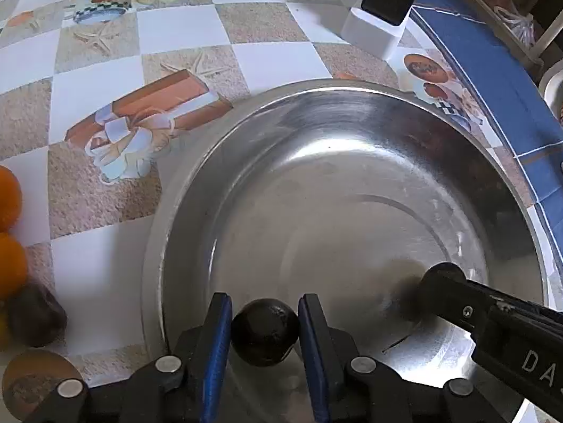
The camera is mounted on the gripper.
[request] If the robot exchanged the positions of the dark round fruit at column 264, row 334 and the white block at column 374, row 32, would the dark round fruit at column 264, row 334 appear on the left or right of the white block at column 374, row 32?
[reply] right
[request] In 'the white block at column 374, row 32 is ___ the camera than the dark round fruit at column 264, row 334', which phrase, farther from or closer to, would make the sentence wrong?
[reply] closer to
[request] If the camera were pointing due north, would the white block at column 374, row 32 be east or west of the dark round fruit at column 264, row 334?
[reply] east
